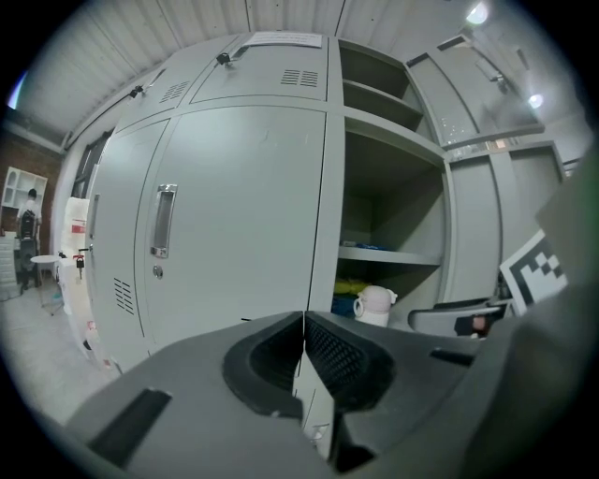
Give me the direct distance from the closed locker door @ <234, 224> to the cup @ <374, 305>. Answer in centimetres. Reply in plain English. The distance from the closed locker door @ <234, 224> to the cup @ <374, 305> is 27.0 cm.
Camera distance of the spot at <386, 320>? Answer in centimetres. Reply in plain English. The estimated depth of the spot at <386, 320> from the camera is 23.2 cm.
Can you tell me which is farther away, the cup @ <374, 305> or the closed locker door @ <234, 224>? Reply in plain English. In terms of distance to the camera, between the cup @ <374, 305> and the closed locker door @ <234, 224> the larger belongs to the cup.
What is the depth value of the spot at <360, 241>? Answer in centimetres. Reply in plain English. From the lens, the spot at <360, 241> is about 59.4 cm away.
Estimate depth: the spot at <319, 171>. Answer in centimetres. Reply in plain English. From the viewpoint of this photo, the spot at <319, 171> is 17.3 cm away.
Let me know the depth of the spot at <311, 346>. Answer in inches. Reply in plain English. Relative to the camera, the spot at <311, 346> sits at a depth of 3.7 in.
